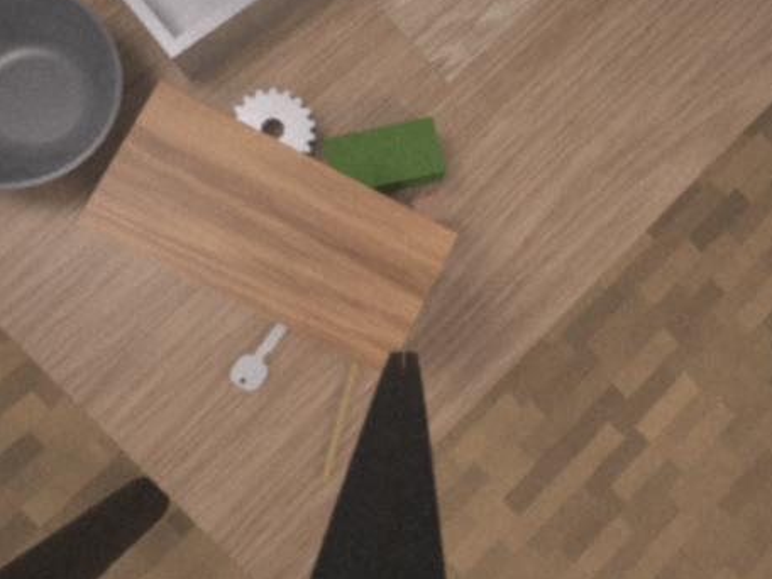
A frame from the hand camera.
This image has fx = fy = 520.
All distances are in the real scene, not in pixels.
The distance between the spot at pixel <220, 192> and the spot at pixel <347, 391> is 16.2 centimetres.
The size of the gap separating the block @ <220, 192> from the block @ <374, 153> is 0.8 centimetres.
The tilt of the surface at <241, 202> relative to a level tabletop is 0 degrees.
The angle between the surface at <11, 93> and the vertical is 90 degrees.
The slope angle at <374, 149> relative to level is 0 degrees.
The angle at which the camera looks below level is 86 degrees.
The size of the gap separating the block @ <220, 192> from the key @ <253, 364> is 0.8 centimetres.
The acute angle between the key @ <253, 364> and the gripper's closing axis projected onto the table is 56 degrees.
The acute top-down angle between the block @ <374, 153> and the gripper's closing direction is 15 degrees.
